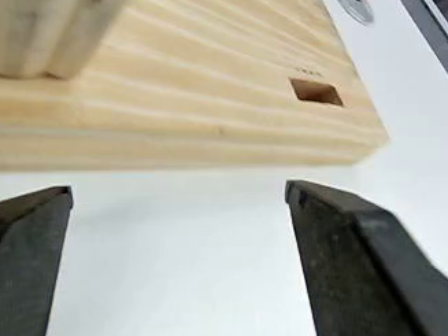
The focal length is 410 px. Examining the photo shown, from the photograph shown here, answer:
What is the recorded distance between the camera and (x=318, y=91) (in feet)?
0.679

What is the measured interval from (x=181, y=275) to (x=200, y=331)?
0.018 metres

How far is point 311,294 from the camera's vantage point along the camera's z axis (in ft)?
0.297

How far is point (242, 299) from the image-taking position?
0.152 m

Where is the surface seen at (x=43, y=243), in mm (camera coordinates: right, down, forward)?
(-36, 15, 81)

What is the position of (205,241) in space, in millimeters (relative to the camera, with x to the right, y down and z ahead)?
(-7, 27, 154)

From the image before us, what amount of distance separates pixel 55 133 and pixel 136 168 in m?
0.042

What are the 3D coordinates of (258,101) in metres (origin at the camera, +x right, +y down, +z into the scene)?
(0.013, -0.027, 0.164)

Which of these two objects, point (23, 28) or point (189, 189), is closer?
point (23, 28)

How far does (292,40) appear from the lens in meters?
0.205

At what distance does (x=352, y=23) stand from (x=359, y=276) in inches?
11.23

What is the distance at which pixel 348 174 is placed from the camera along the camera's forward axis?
22.4 cm

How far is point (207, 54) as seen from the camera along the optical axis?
157 mm

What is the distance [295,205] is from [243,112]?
6.4 centimetres

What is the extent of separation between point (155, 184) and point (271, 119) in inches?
2.06

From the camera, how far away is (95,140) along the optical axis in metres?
0.118

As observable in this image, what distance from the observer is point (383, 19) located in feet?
1.161

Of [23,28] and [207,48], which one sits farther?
[207,48]

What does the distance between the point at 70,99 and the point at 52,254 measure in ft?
0.142

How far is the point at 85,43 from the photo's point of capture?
0.312 feet
